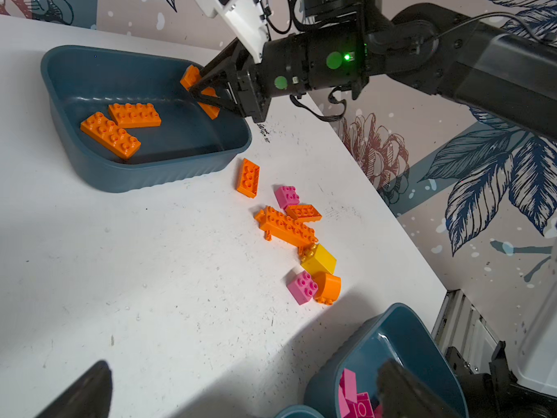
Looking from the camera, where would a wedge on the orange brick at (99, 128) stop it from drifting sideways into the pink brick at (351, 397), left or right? Right
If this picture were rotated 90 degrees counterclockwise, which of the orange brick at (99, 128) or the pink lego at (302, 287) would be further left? The orange brick
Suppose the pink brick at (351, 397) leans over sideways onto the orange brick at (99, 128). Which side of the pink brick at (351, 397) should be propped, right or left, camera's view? Left
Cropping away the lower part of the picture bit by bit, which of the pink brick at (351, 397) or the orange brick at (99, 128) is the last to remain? The orange brick
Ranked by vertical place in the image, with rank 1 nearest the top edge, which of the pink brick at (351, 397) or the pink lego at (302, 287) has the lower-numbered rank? The pink lego
